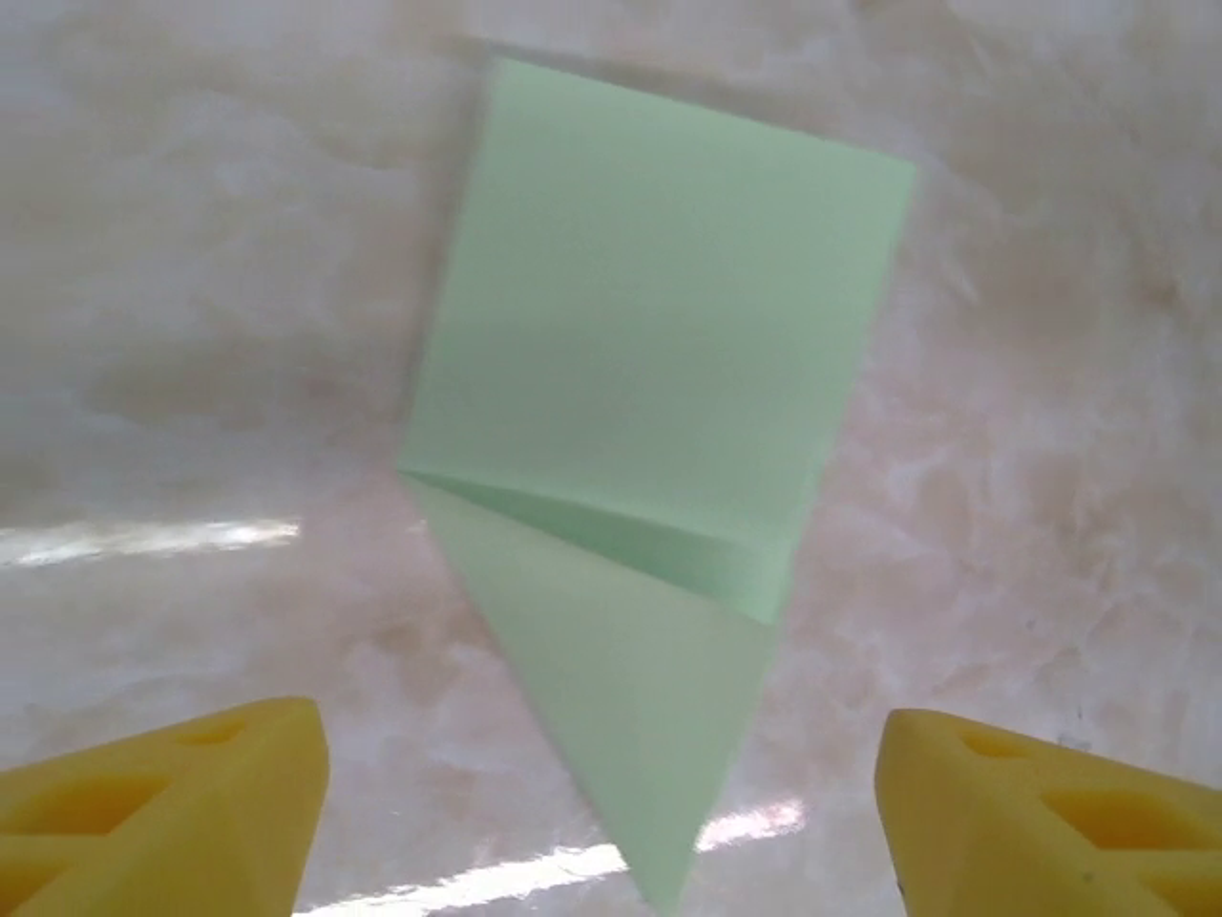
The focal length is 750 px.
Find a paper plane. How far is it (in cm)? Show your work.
Pixel: (650, 325)
Opposite edges: (544, 729), (707, 109)
Apparent size = sqrt((707 - 544)^2 + (729 - 109)^2) = 641 px
Real size ≈ 15.8 cm
Depth = focal length * real size / apparent size = 750 * 15.8 / 641 = 18.5 cm
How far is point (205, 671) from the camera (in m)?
0.164
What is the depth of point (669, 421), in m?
0.189
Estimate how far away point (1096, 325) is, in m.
0.243
